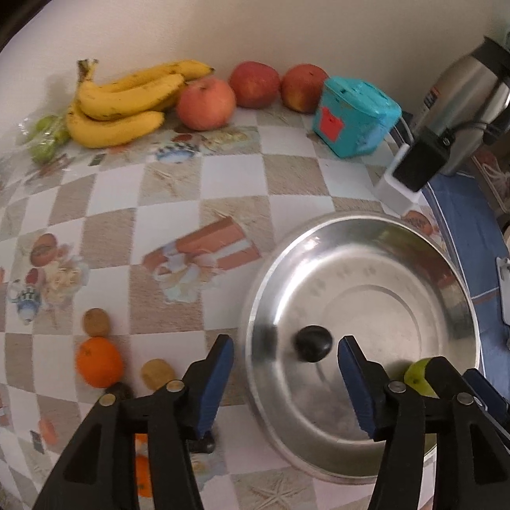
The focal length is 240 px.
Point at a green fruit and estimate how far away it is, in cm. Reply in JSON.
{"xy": [417, 375], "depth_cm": 16.4}
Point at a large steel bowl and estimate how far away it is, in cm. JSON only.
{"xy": [452, 275], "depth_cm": 20.5}
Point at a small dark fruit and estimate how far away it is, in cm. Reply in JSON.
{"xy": [314, 343], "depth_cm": 17.0}
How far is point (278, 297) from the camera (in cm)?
18.7
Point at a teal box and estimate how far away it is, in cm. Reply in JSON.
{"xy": [354, 116], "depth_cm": 21.0}
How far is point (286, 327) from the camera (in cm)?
18.9
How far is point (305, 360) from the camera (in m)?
0.184
